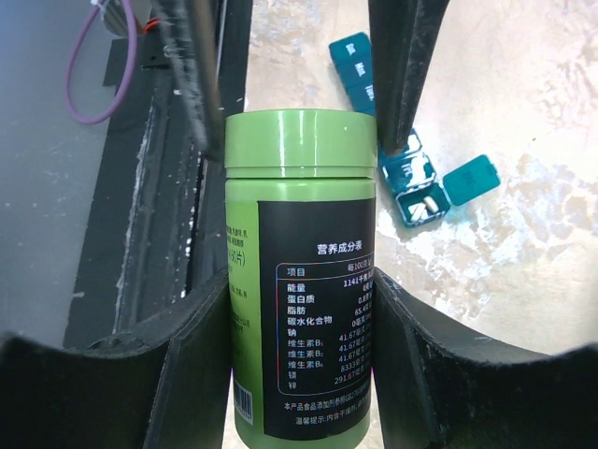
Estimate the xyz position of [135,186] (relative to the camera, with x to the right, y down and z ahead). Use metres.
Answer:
(-0.172, -0.044, 0.367)

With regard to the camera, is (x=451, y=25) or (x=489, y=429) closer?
(x=489, y=429)

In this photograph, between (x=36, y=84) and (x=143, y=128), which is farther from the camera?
(x=36, y=84)

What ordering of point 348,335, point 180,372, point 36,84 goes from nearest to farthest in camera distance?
point 180,372, point 348,335, point 36,84

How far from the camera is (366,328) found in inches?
4.57

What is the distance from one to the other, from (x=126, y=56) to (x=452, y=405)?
0.49m

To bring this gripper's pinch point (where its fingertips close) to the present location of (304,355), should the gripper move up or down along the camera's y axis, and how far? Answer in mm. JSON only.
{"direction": "down", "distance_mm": 18}

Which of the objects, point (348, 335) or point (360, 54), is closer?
point (348, 335)

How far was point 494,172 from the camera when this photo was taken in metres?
0.28

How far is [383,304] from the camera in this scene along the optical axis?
0.11 metres

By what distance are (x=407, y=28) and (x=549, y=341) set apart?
0.28 meters

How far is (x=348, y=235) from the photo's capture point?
10.4 cm

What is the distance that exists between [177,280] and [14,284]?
0.551 ft

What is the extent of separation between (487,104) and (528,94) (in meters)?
0.04

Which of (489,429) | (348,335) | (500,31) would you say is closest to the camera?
(489,429)

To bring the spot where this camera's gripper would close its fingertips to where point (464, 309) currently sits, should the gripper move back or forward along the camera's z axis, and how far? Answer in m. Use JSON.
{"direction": "forward", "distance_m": 0.143}

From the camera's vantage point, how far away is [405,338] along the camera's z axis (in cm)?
8.9

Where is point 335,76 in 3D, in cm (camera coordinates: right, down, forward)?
(3.0, -15.8, 37.6)

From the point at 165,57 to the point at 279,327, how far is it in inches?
15.90

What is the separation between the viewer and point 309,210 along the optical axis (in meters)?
0.10

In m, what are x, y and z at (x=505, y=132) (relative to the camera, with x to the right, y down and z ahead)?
(0.180, -0.089, 0.330)

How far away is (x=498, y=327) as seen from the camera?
0.28 meters

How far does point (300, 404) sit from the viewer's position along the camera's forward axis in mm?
108

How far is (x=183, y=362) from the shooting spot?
3.09 inches

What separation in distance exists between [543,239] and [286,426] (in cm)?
27.9

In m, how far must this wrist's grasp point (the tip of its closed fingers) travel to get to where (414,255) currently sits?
0.19

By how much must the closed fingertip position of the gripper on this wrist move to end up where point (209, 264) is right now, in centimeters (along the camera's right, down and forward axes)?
(-8.9, 1.4, 19.3)
